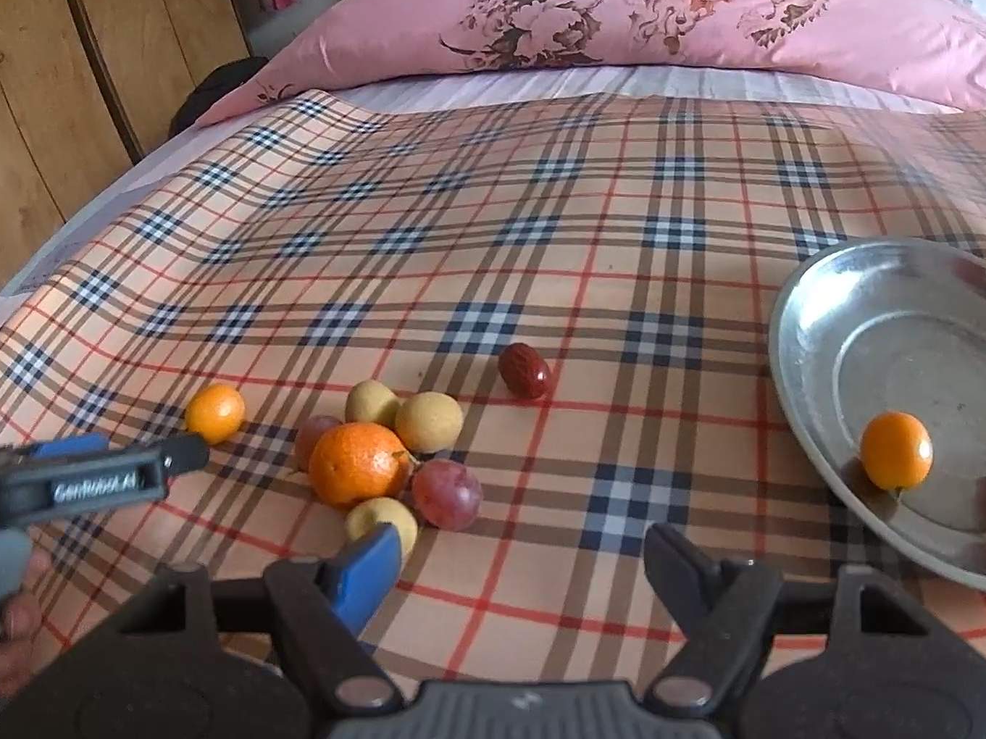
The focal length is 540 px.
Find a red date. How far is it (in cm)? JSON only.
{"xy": [526, 370], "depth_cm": 24.9}
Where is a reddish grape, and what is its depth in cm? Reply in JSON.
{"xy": [445, 492], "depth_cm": 20.6}
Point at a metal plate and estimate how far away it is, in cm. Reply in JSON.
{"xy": [804, 332], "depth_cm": 23.9}
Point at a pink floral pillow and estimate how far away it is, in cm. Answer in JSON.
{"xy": [673, 7], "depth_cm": 58.8}
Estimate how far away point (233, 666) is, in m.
0.055
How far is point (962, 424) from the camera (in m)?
0.201
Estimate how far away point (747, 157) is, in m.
0.378
